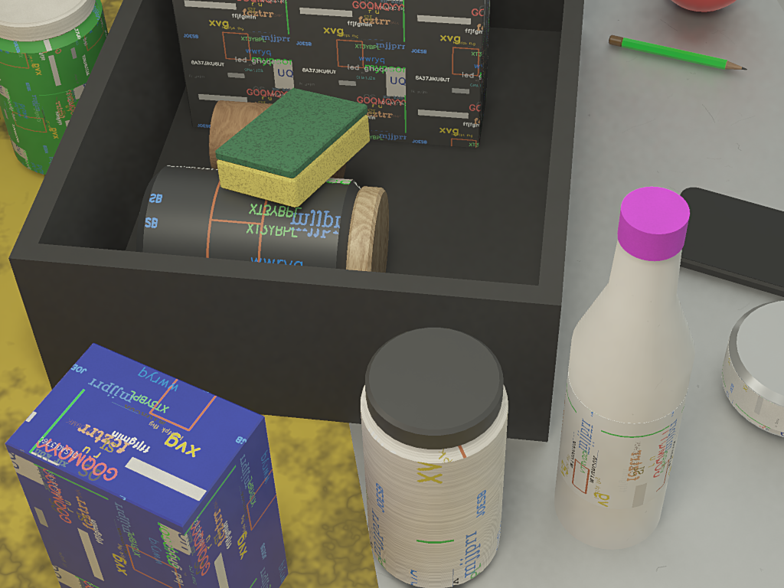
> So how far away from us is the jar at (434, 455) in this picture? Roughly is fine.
656 mm
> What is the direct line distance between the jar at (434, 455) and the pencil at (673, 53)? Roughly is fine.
502 mm
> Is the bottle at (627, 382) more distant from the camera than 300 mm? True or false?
true
